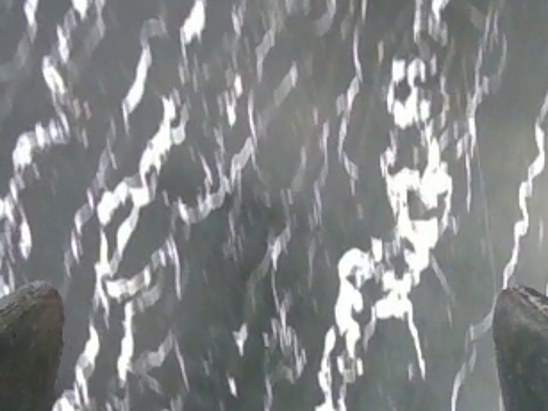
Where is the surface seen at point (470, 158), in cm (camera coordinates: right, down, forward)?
(12.6, -3.0, 49.0)

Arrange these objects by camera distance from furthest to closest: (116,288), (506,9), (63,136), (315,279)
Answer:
(63,136) → (116,288) → (315,279) → (506,9)

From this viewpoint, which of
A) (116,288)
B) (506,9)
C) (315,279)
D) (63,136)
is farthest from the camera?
(63,136)

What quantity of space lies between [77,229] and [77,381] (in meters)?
0.121

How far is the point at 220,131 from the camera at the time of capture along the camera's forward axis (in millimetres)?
582

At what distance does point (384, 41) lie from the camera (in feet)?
1.731

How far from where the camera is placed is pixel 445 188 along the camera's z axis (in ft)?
1.624

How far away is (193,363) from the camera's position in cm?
56.9

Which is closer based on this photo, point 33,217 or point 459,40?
point 459,40

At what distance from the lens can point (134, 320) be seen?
59.9 cm

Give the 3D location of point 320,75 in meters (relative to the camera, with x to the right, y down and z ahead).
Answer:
(0.034, -0.091, 0.548)

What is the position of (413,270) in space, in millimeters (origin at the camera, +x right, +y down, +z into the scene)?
(91, 42, 499)

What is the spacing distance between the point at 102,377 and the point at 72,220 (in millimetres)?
130

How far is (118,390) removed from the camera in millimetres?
599

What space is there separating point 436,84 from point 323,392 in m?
0.218

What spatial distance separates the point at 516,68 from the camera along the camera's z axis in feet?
1.583

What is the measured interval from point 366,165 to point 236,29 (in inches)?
6.01

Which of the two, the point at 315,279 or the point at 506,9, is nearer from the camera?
the point at 506,9

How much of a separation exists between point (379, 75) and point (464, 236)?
0.412 ft

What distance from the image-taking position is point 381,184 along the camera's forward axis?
1.695 feet

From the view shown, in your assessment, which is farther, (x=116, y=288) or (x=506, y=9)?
(x=116, y=288)

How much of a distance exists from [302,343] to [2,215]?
305 mm

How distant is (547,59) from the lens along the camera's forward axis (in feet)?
1.556
